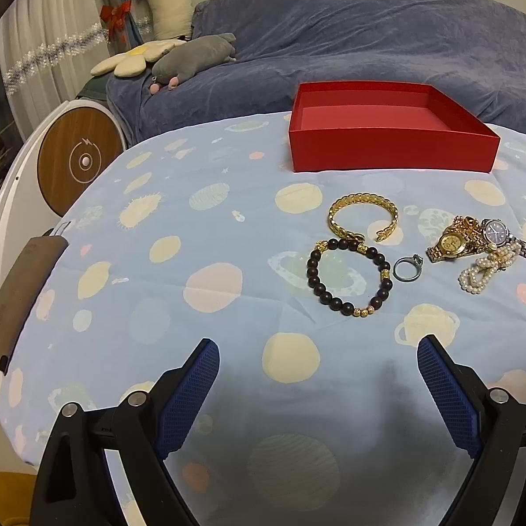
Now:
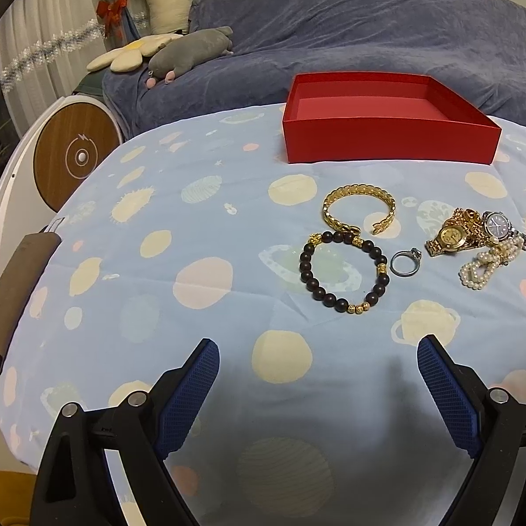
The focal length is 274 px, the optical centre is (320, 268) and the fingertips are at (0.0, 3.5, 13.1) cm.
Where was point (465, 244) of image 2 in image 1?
[465, 251]
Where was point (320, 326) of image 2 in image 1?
[326, 329]
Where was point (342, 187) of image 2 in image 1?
[346, 195]
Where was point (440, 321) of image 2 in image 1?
[440, 323]
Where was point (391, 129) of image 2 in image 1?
[393, 140]
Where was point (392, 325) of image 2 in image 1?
[395, 328]
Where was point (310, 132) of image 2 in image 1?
[315, 142]
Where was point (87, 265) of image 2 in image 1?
[95, 269]
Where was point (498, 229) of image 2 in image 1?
[496, 236]
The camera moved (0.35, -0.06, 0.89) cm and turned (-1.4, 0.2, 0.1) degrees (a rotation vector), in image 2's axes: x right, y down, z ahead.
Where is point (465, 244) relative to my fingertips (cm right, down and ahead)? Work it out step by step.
Same point in image 1: (465, 251)
Lens distortion: too large to triangulate
Depth ≈ 18.6 cm
Right of the camera ≈ 11.0 cm
Down from the camera ≈ -1.8 cm
From the fingertips = (right, down, depth) - fingertips = (11.0, -1.8, 18.6) - (0.0, 3.5, 13.1) = (11.0, -5.3, 5.5) cm
Between the fingers? no
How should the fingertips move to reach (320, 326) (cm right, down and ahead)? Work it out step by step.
Same point in image 1: (326, 329)
Lens distortion: small
Corrected for the turn = (326, 329) rotated by (1.4, -0.2, -0.1) degrees = (325, 322)
Disparity in x = 325 - 320 = 5 px, too small to triangulate
Depth ≈ 15.8 cm
Right of the camera = (x - centre x) · depth / focal length = (320 - 320) · 15.8 / 274 = 0.0 cm
Down from the camera = (y - centre y) · depth / focal length = (326 - 268) · 15.8 / 274 = 3.3 cm
From the fingertips = (right, down, depth) - fingertips = (0.0, 3.3, 15.8) - (0.0, 3.5, 13.1) = (0.0, -0.2, 2.7) cm
Between the fingers? no
